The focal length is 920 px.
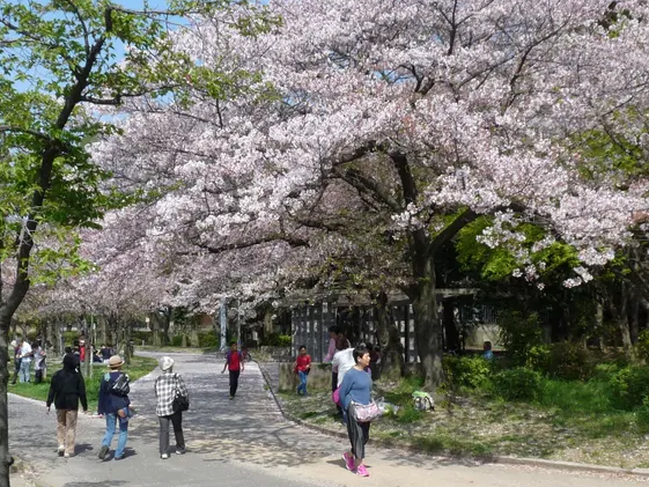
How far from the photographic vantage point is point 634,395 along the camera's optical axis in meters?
15.6

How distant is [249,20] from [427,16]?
813 centimetres

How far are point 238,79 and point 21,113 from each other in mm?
5467

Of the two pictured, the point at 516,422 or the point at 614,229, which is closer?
the point at 614,229

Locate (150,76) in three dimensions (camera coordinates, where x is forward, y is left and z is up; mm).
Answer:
(7692, 1453, 1391)

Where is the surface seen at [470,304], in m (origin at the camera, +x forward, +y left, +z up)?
(40.22, -6.32, -2.68)

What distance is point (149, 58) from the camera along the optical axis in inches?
313

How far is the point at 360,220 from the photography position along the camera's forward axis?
18665mm

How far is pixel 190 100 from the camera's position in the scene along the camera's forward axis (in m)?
8.70

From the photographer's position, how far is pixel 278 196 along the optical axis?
13273mm

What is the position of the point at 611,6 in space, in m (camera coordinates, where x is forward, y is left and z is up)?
(21.25, -6.42, 5.31)

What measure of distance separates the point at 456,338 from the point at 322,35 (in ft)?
79.4

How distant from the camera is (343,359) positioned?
1480cm

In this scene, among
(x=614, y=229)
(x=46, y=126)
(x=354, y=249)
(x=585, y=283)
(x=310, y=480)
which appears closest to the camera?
(x=46, y=126)

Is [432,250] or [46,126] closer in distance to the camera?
[46,126]

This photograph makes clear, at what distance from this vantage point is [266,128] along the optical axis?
1504 cm

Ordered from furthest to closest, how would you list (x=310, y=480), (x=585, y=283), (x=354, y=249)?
1. (x=585, y=283)
2. (x=354, y=249)
3. (x=310, y=480)

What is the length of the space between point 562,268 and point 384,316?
250 inches

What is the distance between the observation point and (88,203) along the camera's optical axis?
7.48m

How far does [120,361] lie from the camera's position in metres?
13.7

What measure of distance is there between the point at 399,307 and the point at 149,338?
48.5 m

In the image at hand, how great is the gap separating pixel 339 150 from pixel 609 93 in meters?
5.35
